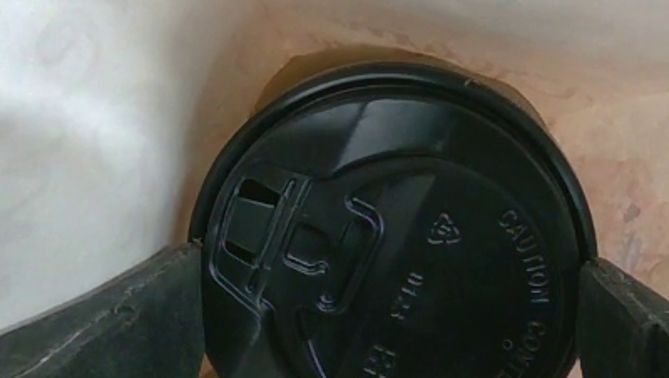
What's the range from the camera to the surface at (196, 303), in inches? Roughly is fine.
6 inches
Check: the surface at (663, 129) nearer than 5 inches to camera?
No
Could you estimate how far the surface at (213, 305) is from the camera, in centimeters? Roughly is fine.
14 centimeters
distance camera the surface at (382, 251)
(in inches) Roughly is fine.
5 inches
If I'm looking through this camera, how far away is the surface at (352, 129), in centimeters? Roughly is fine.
13 centimeters
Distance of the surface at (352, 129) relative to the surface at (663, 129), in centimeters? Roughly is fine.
9 centimeters
